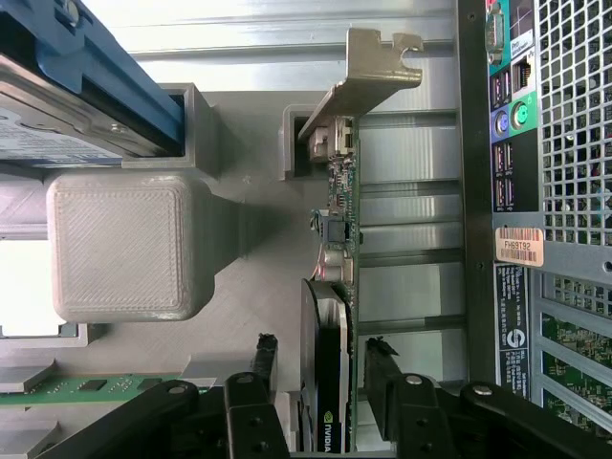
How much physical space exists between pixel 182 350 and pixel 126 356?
3.1 centimetres

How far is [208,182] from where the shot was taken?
0.683 feet

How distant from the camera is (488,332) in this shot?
0.207 m

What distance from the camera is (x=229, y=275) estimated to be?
212 mm

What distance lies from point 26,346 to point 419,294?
0.712 feet

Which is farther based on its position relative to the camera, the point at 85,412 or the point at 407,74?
the point at 85,412

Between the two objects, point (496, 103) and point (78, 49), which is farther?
point (496, 103)

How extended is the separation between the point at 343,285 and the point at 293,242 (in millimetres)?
74

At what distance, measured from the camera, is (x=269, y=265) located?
21.2 centimetres

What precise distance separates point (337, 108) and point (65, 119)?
0.081m

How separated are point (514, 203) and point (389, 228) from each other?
0.066 metres

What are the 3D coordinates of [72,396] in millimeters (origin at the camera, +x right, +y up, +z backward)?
(-117, -81, -186)

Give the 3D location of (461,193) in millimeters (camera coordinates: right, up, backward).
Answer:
(86, 22, -206)

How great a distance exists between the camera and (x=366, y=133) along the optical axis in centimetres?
21.7

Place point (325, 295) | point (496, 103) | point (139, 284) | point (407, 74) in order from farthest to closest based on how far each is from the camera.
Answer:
point (496, 103), point (325, 295), point (407, 74), point (139, 284)

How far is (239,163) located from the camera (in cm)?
20.9

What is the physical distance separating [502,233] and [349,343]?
11.1 cm

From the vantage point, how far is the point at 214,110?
0.205 metres

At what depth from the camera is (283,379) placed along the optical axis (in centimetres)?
21.5

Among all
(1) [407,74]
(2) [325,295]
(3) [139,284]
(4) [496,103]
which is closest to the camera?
(3) [139,284]

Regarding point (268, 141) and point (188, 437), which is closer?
point (188, 437)

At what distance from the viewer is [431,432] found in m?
0.077

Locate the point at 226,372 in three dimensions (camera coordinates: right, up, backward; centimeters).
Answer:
(-4.2, -7.3, -19.7)
